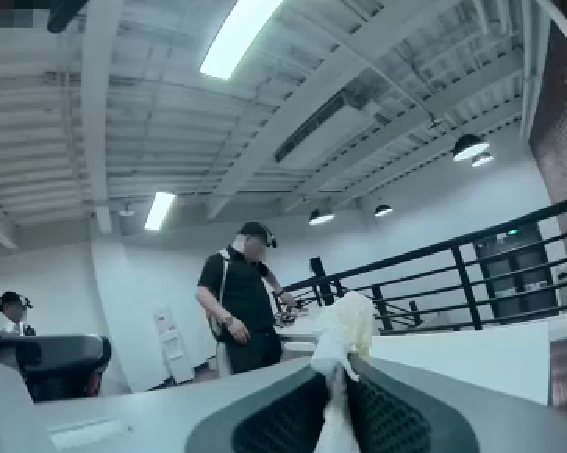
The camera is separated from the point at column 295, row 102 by 90.8 inches.
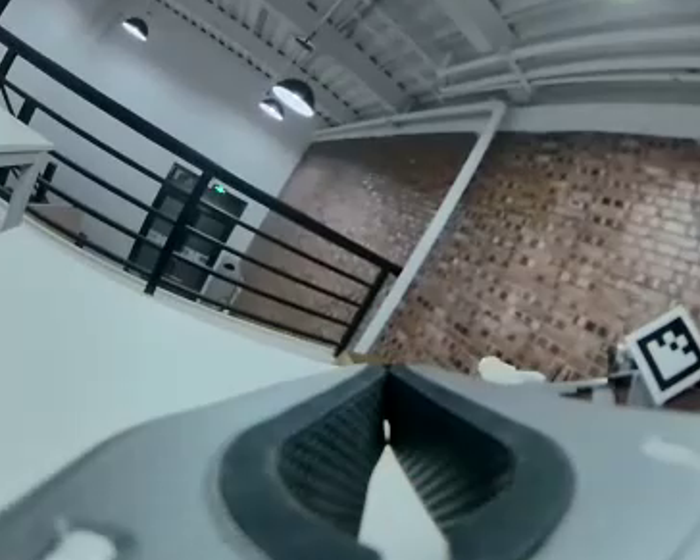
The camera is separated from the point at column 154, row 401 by 12.7 inches.
